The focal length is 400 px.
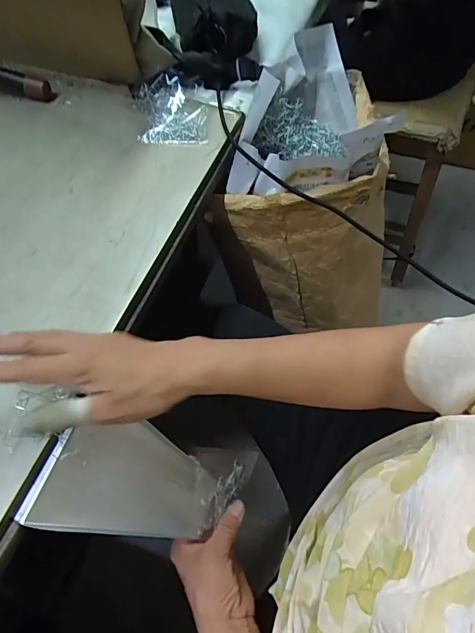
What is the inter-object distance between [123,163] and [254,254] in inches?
9.04

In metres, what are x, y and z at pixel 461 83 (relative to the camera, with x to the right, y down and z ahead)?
(0.659, -0.686, 1.171)

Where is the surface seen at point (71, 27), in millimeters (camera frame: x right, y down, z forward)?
(-224, -390, 539)

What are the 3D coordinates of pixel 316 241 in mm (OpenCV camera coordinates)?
(116, -110, 584)

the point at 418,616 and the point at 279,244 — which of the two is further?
the point at 279,244

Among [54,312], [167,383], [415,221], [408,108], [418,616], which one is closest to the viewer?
[418,616]

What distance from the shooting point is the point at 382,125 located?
505mm

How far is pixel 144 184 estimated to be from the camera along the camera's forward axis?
48.9cm

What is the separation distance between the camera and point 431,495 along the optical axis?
0.255m

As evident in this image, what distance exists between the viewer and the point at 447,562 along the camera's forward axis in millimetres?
219

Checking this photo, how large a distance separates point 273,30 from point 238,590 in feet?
2.789

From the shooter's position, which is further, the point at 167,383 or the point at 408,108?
the point at 408,108

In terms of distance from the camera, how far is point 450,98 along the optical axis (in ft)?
3.531

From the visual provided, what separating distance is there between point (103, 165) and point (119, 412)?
0.353 meters

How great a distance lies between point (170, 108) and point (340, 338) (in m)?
0.419

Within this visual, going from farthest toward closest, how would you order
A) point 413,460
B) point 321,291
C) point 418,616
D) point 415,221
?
point 415,221 > point 321,291 > point 413,460 > point 418,616

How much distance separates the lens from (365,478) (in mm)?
360

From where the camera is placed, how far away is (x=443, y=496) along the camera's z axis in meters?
0.247

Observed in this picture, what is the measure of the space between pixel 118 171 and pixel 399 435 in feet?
1.512

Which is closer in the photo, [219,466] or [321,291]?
[219,466]

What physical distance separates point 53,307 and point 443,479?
0.367 m

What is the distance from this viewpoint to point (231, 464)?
424mm

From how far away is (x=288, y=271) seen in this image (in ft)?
2.061
